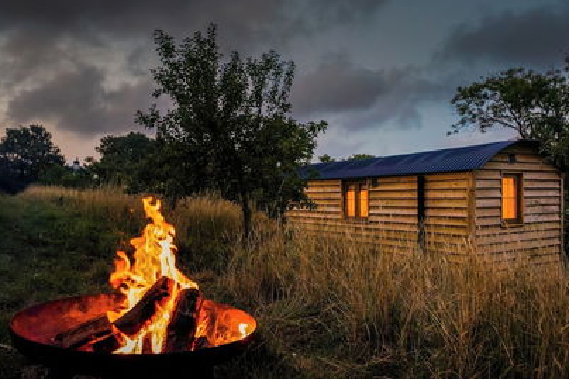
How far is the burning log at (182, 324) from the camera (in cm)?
250.6
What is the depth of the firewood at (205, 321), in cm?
301.8
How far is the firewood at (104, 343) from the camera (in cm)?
240.2
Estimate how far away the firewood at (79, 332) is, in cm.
238.2
